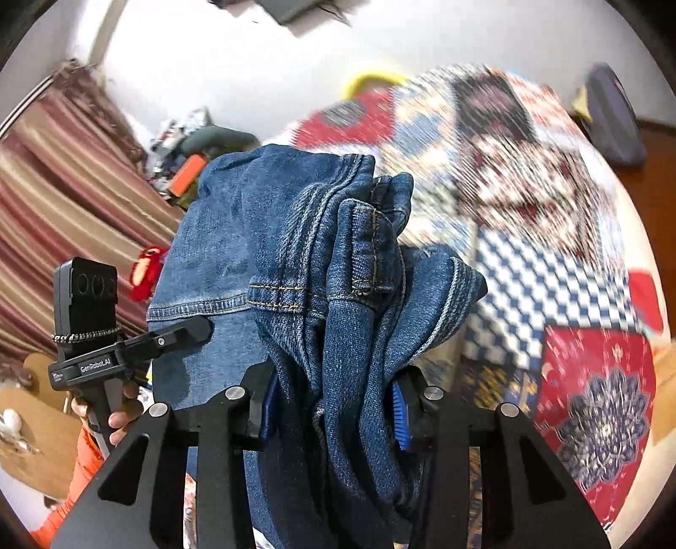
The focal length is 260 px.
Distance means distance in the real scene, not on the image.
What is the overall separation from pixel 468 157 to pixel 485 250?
0.535 feet

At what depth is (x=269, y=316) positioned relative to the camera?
9.1 centimetres

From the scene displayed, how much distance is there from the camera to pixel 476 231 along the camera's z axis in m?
0.254

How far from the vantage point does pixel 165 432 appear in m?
0.052

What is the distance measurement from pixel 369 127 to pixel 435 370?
0.490m

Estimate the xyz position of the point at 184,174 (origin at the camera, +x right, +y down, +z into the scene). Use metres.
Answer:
(-0.901, -0.597, 1.267)

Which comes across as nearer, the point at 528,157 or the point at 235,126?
the point at 528,157

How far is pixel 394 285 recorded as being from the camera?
0.096m

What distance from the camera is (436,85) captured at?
42.1 cm

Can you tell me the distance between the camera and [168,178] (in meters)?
1.465

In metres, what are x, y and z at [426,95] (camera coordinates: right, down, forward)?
(0.188, -0.375, 0.432)

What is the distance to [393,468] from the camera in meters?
0.076

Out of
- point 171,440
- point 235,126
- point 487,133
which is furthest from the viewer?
point 235,126

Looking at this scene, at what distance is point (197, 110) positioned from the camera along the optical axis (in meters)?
1.324

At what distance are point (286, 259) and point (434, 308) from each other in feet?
0.180

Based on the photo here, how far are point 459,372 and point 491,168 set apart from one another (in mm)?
269

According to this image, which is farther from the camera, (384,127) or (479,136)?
(384,127)

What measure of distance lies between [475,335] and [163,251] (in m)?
1.329

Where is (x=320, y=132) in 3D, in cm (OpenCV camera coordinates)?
(-3.8, -32.0, 52.7)

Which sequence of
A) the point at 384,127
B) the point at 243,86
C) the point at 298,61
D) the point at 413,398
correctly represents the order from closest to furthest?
the point at 413,398 → the point at 384,127 → the point at 298,61 → the point at 243,86

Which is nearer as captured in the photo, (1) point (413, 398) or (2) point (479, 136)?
(1) point (413, 398)

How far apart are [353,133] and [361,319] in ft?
1.703

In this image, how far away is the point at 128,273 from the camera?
1358 mm
